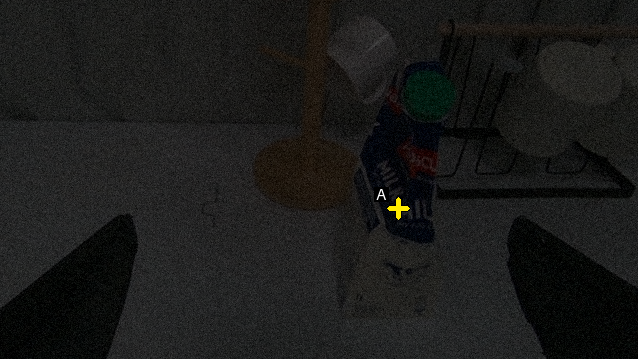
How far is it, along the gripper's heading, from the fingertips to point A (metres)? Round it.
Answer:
0.16 m
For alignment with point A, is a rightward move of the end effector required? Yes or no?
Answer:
yes
